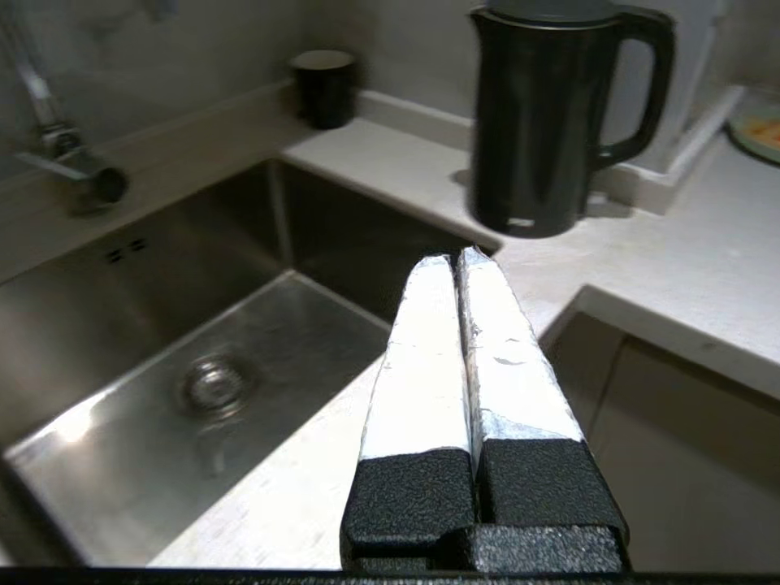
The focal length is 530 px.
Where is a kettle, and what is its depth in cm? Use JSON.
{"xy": [552, 39], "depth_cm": 47.0}
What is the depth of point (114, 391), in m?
0.70
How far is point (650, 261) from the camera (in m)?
0.58
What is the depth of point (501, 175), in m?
0.57
